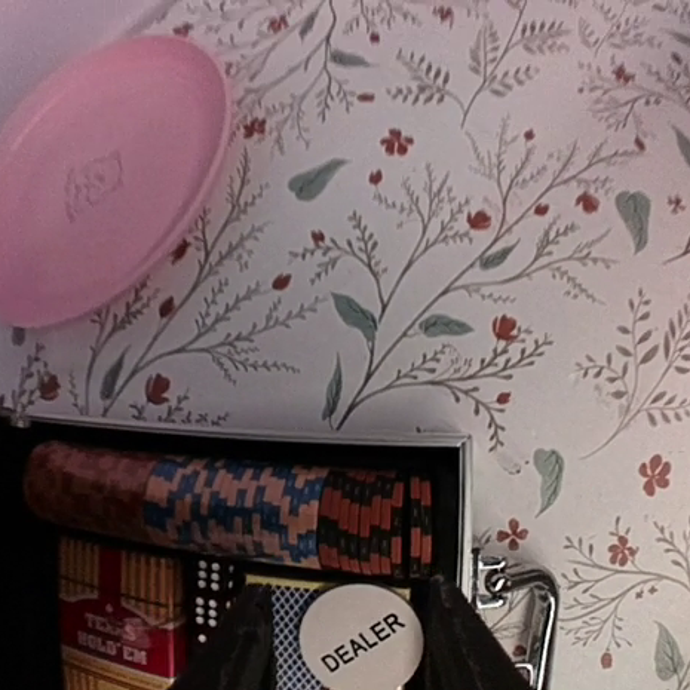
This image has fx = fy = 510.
How far forward, along the gripper's axis, is the case near (465,490) from the tips of the jaws? The case near (465,490) is 7.0 cm ahead.
What two moves in the plane perpendicular to the gripper's axis would put the TCP in line with the white DEALER button near (356,635)? Shift it 0.2 cm right and 8.0 cm down.
Shift needed to aim at the red card deck near (117,631), excluding any forward motion? Correction is 10.3 cm left and 10.5 cm down.
Q: lateral offset of the case near (465,490) from the end effector's fingertips. Should be 4.0 cm right.
